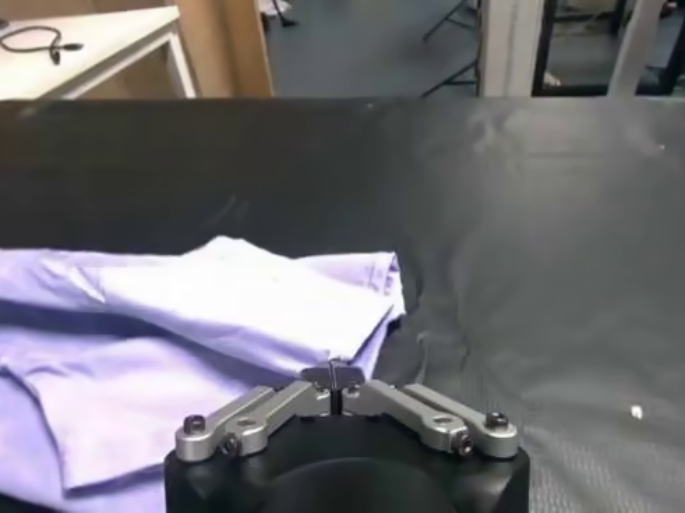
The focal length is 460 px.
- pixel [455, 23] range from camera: 129.5 inches
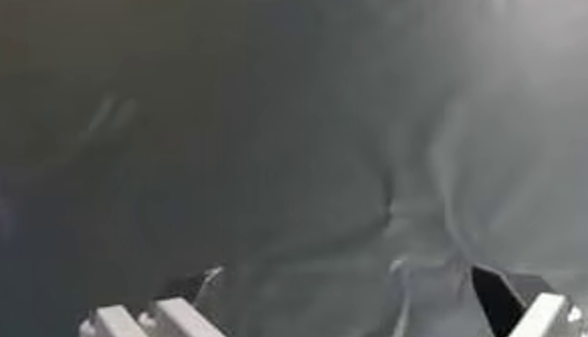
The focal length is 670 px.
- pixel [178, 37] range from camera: 18.8 inches
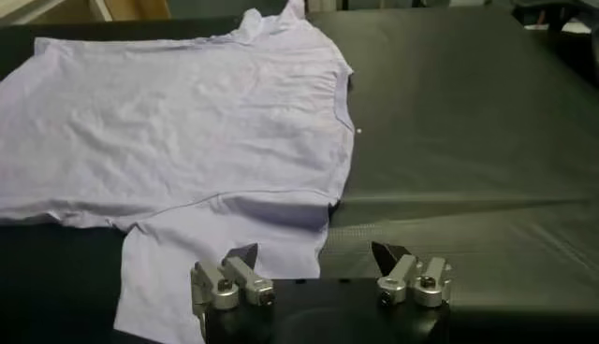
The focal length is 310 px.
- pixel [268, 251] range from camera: 10.6 inches
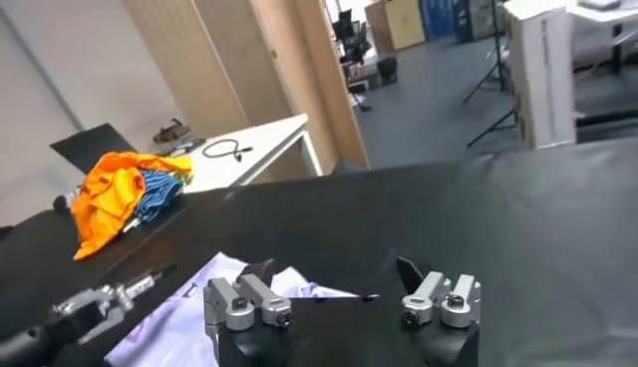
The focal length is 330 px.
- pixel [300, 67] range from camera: 87.4 inches
